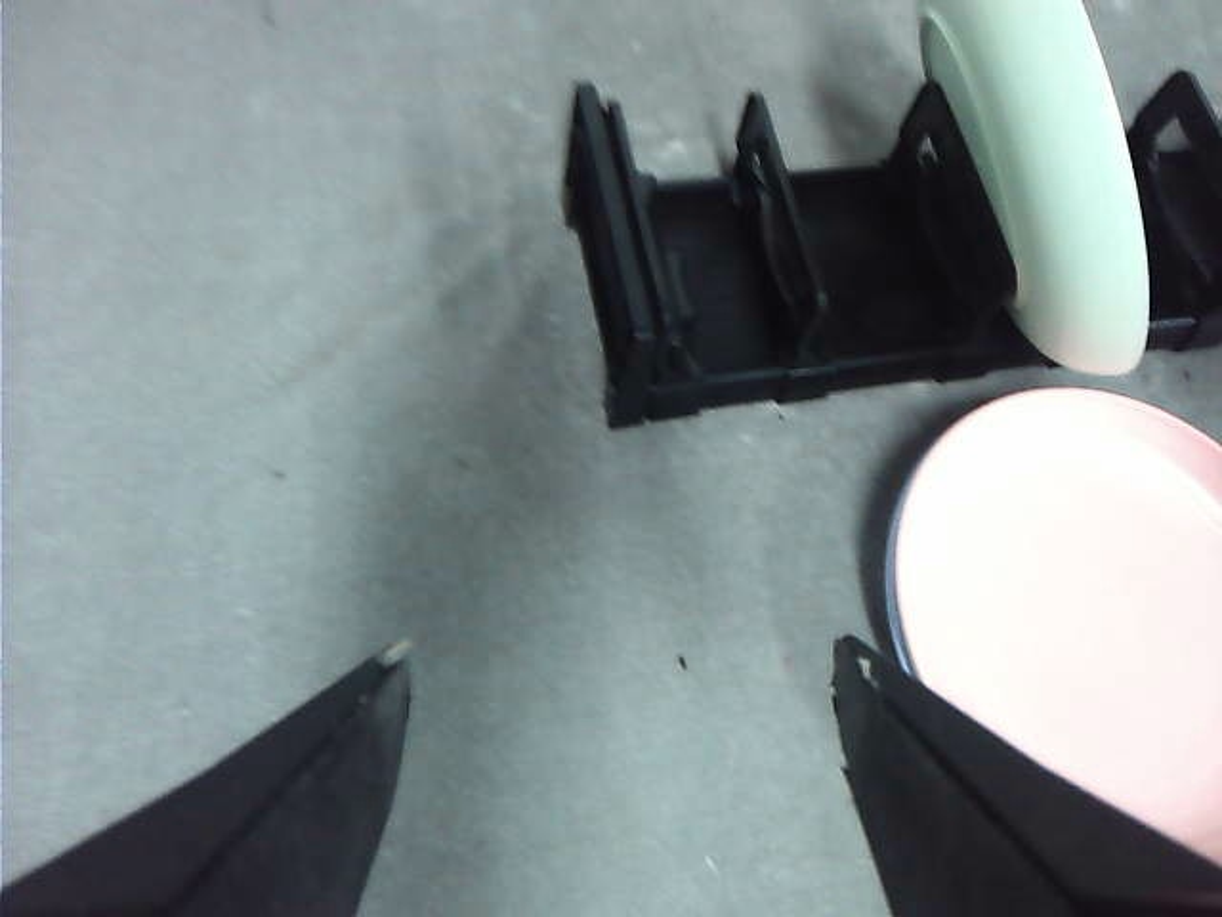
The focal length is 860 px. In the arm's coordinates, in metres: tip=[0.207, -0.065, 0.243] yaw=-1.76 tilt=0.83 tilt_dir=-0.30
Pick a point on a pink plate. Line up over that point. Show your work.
Pink plate: pixel (1068, 593)
Spot straight below the gripper: (557, 807)
Error right in the picture ≈ 0.221 m
Error up in the picture ≈ 0.088 m
Picture right, in the arm's axes = (cos(yaw), sin(yaw)) = (cos(-1.76), sin(-1.76)) = (-0.188, -0.982)
Picture up, in the arm's axes = (-sin(yaw), cos(yaw)) = (0.982, -0.188)
Move = error right * picture right + error up * picture up = 0.221 * (-0.188, -0.982) + 0.088 * (0.982, -0.188) = (0.045, -0.234) m
New position = tip + move = (0.207, -0.065) + (0.045, -0.234) = (0.252, -0.299) m
Length of the move = sqrt(0.045^2 + (-0.234)^2) = 0.238 m
Already lined up (within 0.02 m)? 0.238 >= 0.02, so no
